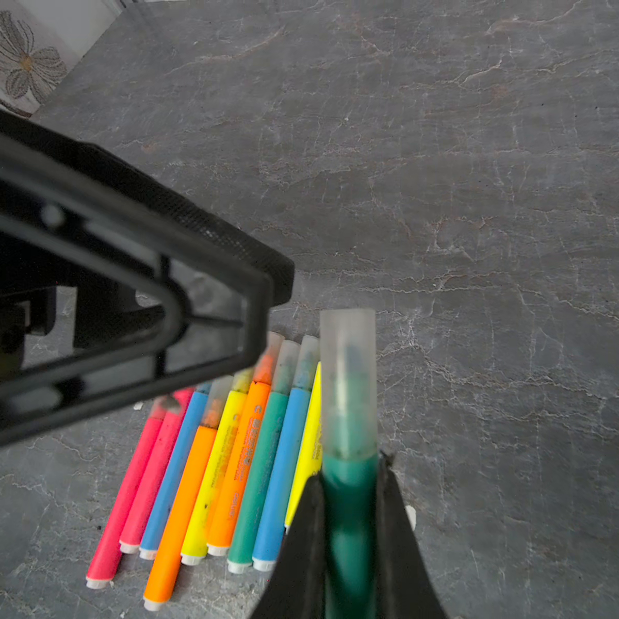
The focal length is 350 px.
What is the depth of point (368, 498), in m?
0.09
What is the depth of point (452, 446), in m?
0.21
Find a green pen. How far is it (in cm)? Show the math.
Position in the image: (347, 334)
Edges: (322, 464), (377, 463)
Span in pixels = √((377 - 322)² + (464 - 463)²) = 55 px
Actual span ≈ 1.4 cm
Distance from the camera = focal length · actual span / span in pixels = 350 · 1.4 / 55 = 8.9 cm
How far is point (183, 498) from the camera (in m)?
0.23
